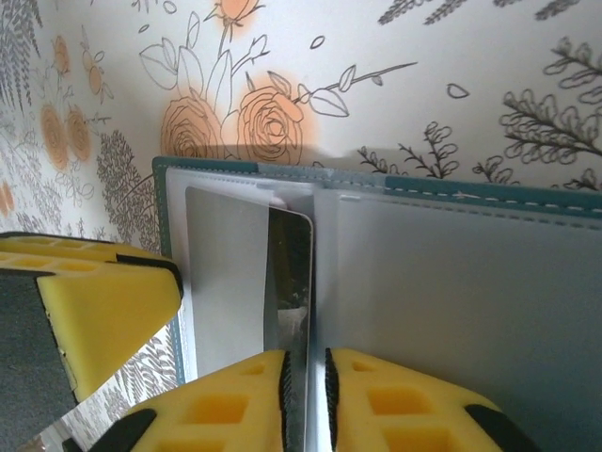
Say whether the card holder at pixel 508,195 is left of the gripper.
No.
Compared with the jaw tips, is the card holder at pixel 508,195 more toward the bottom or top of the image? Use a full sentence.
The card holder at pixel 508,195 is nearer the top of the image than the jaw tips.
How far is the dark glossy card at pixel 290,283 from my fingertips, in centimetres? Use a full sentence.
From the fingertips, the distance to the dark glossy card at pixel 290,283 comes to 2.1 centimetres.
